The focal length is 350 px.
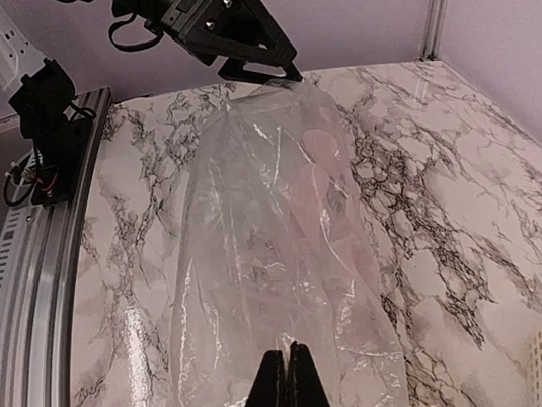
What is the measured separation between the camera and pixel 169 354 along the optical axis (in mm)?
284

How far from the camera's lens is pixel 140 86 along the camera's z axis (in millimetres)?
655

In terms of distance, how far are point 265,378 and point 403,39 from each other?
81.7 cm

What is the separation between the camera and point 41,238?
379 mm

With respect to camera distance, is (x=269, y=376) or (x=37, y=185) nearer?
(x=269, y=376)

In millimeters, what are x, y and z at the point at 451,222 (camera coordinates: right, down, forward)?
(211, 24, 373)

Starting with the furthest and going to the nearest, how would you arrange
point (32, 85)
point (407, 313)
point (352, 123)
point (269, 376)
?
point (352, 123), point (32, 85), point (407, 313), point (269, 376)

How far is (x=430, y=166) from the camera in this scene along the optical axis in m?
0.438

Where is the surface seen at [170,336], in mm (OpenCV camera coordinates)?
(-92, 122, 296)

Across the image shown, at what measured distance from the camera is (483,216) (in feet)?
1.232

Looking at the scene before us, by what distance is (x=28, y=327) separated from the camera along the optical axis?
0.976 ft

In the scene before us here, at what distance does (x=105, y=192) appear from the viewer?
43.1 centimetres

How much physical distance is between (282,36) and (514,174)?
402 mm

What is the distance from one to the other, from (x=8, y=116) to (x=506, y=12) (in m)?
1.024

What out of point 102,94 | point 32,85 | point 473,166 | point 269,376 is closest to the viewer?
point 269,376

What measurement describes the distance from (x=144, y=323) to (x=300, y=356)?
26.8 cm

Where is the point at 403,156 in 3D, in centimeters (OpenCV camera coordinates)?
(18.3, -6.4, 45.4)

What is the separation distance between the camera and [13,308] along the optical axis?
0.310m

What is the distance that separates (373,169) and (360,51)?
1.309ft

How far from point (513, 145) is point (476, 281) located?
11.43 inches

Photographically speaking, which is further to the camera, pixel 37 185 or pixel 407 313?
pixel 37 185

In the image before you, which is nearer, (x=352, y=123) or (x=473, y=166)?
(x=473, y=166)

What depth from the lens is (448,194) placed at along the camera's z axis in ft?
1.317
